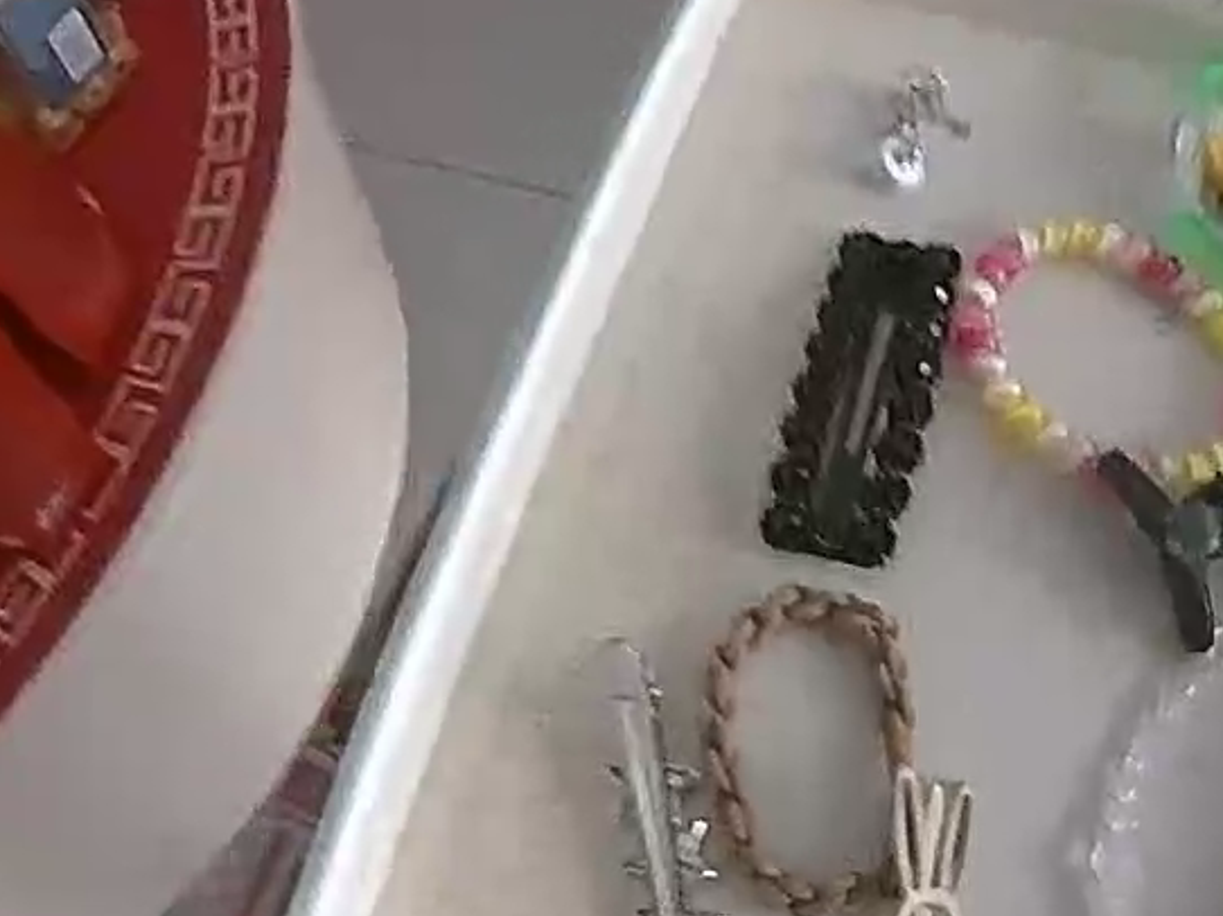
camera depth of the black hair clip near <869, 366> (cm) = 28.3
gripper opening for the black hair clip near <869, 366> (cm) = 2.9
